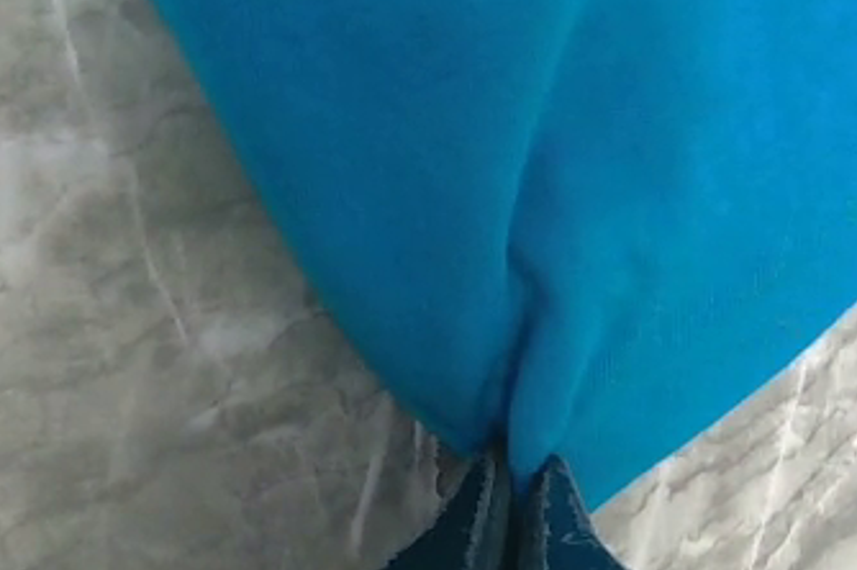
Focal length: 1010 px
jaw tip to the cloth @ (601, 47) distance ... 0.063 m
